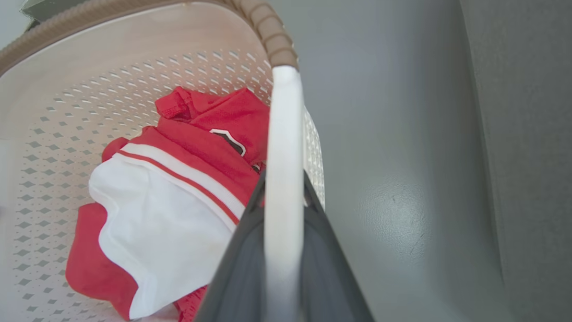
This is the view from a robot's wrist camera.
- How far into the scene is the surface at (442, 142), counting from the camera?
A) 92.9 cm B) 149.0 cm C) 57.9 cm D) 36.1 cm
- D)
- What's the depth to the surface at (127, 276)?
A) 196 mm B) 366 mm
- A)
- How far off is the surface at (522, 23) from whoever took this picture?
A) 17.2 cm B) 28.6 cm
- A)
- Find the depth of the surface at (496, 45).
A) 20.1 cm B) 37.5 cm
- A)
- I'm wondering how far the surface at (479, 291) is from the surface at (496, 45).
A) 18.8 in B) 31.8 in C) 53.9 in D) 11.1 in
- D)
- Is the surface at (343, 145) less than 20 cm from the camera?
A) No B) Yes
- A)
